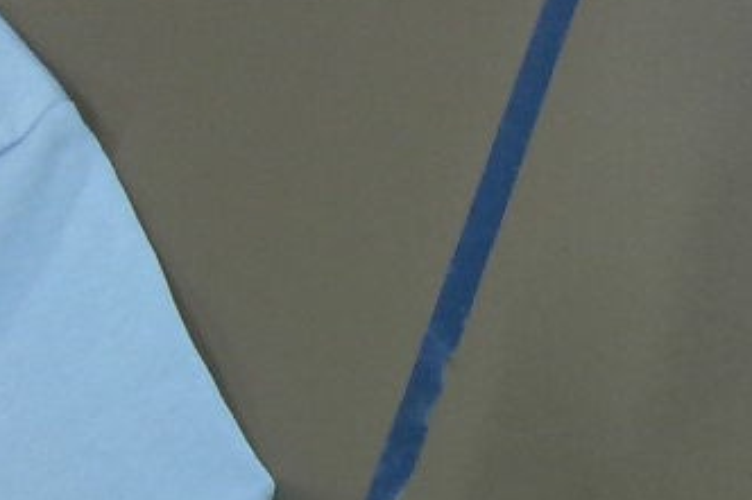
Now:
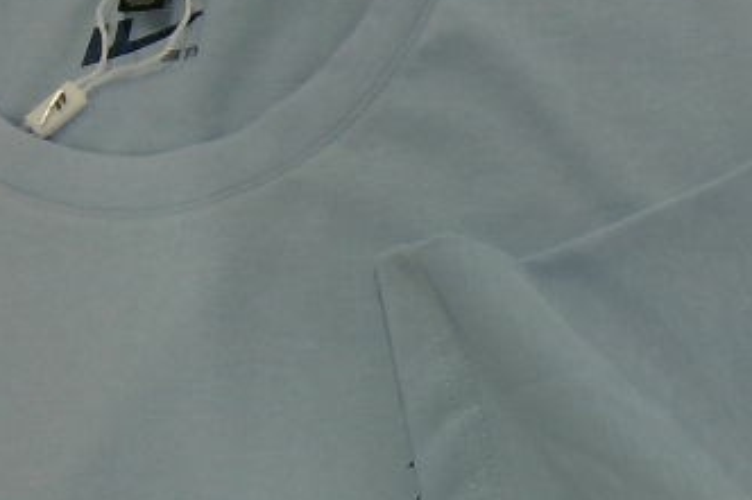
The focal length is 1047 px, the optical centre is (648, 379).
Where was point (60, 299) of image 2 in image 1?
out of view
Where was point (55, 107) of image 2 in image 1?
out of view
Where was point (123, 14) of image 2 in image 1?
out of view
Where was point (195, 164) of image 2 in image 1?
out of view
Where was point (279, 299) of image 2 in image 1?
out of view
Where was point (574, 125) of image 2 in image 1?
out of view
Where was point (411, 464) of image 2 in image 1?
out of view
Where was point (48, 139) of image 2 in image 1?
out of view
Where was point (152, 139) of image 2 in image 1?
out of view
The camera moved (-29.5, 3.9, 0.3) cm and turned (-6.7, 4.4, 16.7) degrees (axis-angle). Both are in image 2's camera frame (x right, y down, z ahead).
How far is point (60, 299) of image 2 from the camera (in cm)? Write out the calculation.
Match in image 1: out of view, so can't triangulate
Estimated depth: about 30.4 cm
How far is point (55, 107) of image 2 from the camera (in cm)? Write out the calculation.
Match in image 1: out of view, so can't triangulate
Estimated depth: about 31.0 cm
